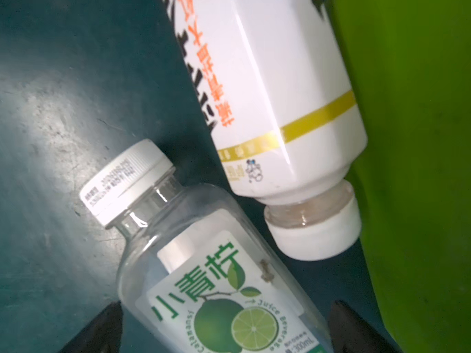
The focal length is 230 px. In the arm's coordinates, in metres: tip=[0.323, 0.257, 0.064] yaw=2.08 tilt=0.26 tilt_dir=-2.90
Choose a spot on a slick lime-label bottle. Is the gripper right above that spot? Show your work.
Slick lime-label bottle: pixel (211, 278)
Where the gripper would land: (216, 290)
Error right in the picture ≈ -0.002 m
Error up in the picture ≈ 0.006 m
Picture right, in the arm's axes = (cos(yaw), sin(yaw)) = (cos(2.08), sin(2.08)) = (-0.487, 0.873)
Picture up, in the arm's axes = (-sin(yaw), cos(yaw)) = (-0.873, -0.487)
Move = error right · picture right + error up · picture up = -0.002 · (-0.487, 0.873) + 0.006 · (-0.873, -0.487) = (-0.004, -0.005) m
Target = tip + move = (0.323, 0.257) + (-0.004, -0.005) = (0.319, 0.252) m
Distance to move = √((-0.004)² + (-0.005)²) = 0.006 m
Lined up (within 0.02 m)? 0.006 < 0.02, so yes
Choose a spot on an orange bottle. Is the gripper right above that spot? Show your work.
Orange bottle: pixel (276, 99)
Where the gripper would land: (216, 290)
Error right in the picture ≈ 0.017 m
Error up in the picture ≈ 0.078 m
Picture right, in the arm's axes = (cos(yaw), sin(yaw)) = (cos(2.08), sin(2.08)) = (-0.487, 0.873)
Picture up, in the arm's axes = (-sin(yaw), cos(yaw)) = (-0.873, -0.487)
Move = error right · picture right + error up · picture up = 0.017 · (-0.487, 0.873) + 0.078 · (-0.873, -0.487) = (-0.076, -0.023) m
Target = tip + move = (0.323, 0.257) + (-0.076, -0.023) = (0.247, 0.234) m
Distance to move = √((-0.076)² + (-0.023)²) = 0.079 m
Lined up (within 0.02 m)? 0.079 ≥ 0.02, so no
